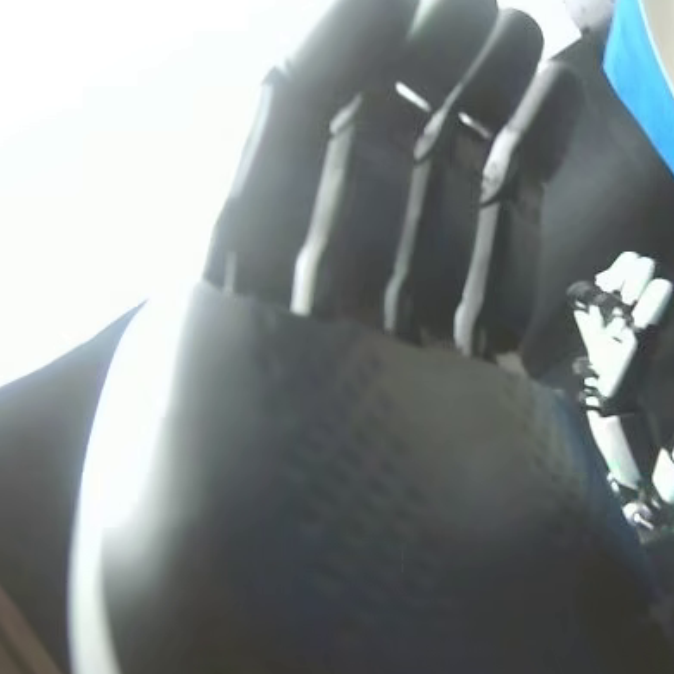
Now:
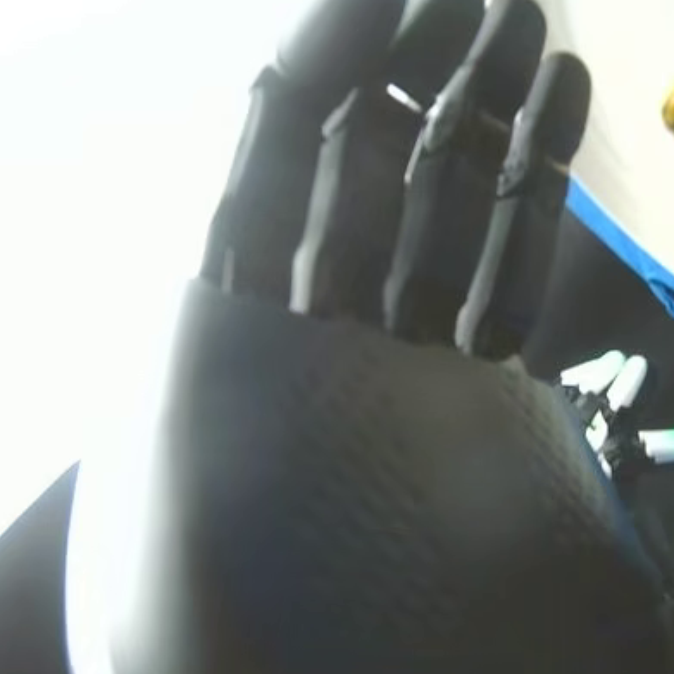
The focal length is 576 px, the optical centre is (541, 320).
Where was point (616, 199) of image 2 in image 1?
out of view
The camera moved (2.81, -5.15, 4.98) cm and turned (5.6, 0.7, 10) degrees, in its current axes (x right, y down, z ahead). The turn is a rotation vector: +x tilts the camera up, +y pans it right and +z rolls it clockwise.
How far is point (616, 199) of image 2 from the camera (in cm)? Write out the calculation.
In image 1: out of view, so can't triangulate
Estimated depth ≈ 34.9 cm
